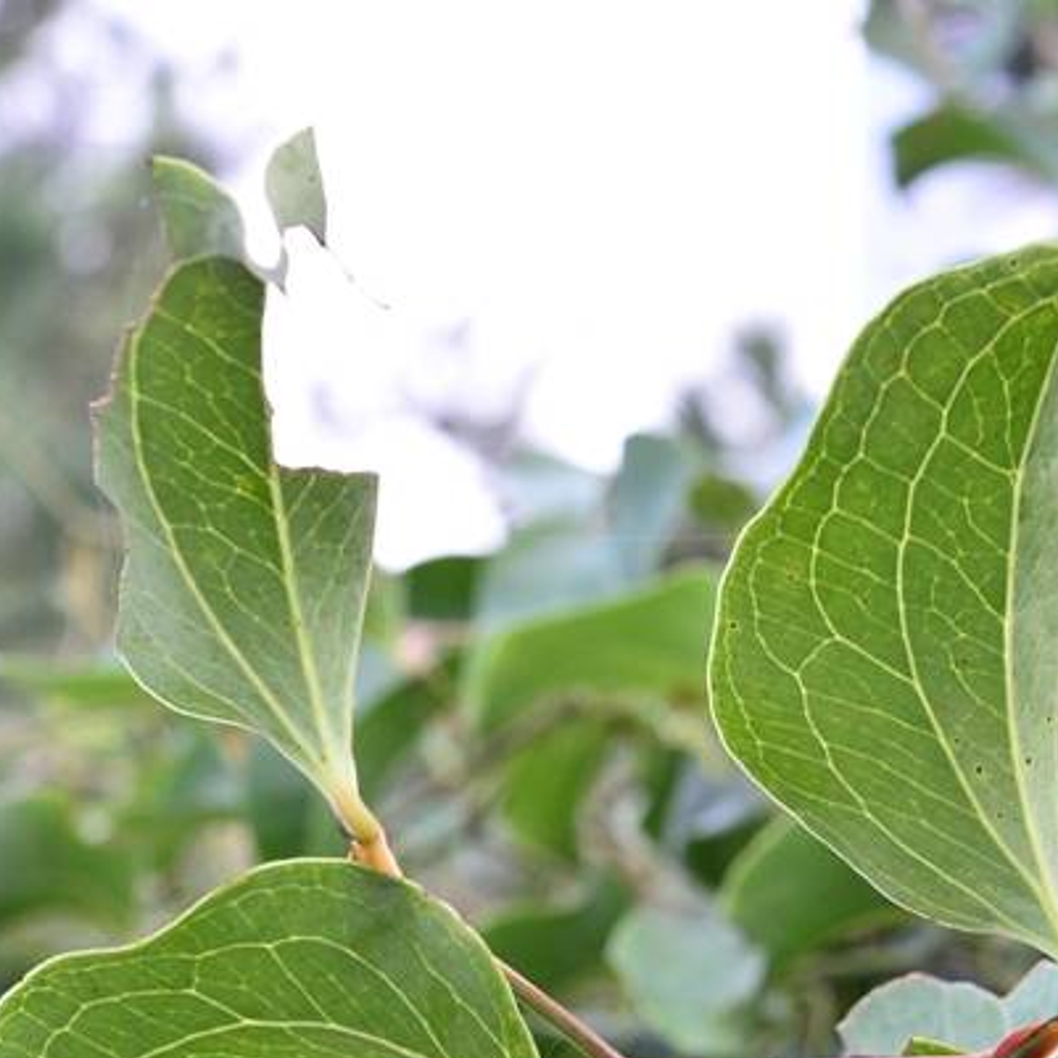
[INFO] depth reading for the sunlit leaf at (945, 592) (cm): 32.4
[INFO] the spot at pixel (112, 982) observed depth (cm): 33.1
[INFO] the spot at pixel (845, 716) to the sunlit leaf at (945, 592) straight line (cm): 1.5
[INFO] the spot at pixel (312, 608) camera distance (cm): 34.1
[INFO] the spot at pixel (346, 1051) distance to camera (cm): 34.0
[INFO] the spot at pixel (845, 716) depth from viewpoint (cm): 33.1
